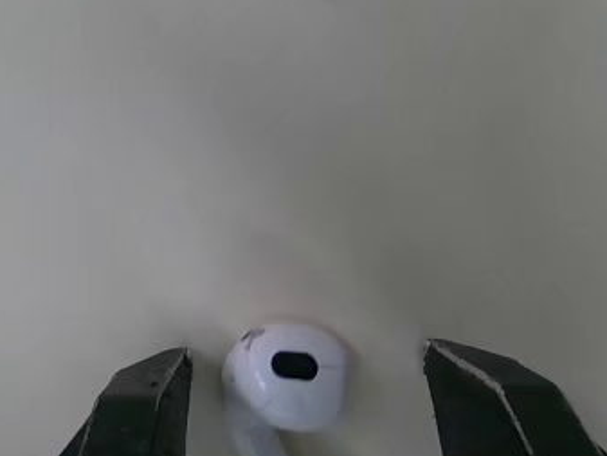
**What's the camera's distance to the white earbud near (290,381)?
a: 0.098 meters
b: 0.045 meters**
a: 0.098 meters

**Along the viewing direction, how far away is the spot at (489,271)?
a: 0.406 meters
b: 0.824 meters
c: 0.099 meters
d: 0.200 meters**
c: 0.099 meters

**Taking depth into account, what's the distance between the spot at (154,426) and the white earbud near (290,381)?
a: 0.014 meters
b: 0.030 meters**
b: 0.030 meters

